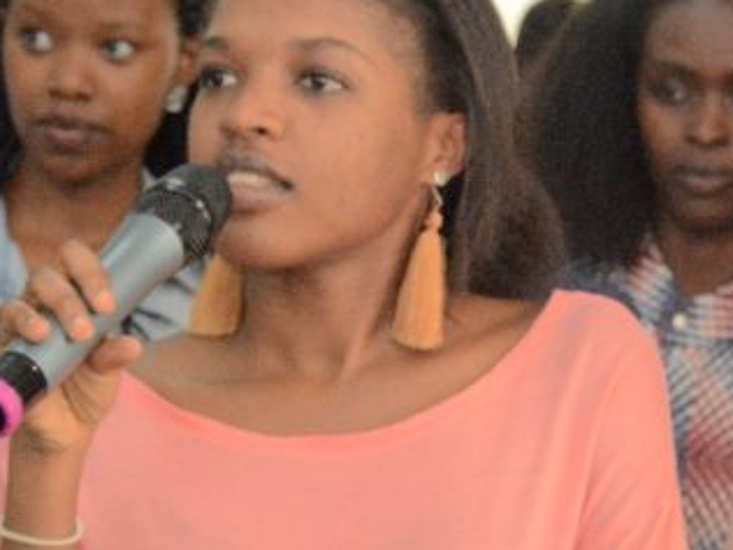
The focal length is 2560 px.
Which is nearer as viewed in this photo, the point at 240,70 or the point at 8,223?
the point at 240,70

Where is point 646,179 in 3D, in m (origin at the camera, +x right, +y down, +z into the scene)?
(0.34, -0.11, 3.10)

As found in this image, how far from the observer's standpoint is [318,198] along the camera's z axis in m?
2.13

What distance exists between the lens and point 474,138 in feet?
7.49

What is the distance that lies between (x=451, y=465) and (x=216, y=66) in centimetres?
39

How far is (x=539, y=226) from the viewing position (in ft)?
7.77

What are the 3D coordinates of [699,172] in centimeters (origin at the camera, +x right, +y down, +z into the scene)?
(38, -12, 295)

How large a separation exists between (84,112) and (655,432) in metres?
1.01

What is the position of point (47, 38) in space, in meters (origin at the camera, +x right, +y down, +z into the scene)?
(-0.37, -0.27, 2.97)

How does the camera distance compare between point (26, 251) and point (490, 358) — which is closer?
point (490, 358)

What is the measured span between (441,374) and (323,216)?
19 centimetres

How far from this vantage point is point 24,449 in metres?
1.91

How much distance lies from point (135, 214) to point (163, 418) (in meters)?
0.45

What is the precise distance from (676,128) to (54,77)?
0.72 metres

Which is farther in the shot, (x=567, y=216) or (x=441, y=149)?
(x=567, y=216)

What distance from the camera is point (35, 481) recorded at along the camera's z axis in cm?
192

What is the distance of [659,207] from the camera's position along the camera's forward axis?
3.07m

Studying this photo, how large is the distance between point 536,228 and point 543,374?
226 millimetres

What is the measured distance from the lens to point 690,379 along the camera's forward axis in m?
2.91

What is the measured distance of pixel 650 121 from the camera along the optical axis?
9.83 ft

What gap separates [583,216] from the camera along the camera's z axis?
3.09 m
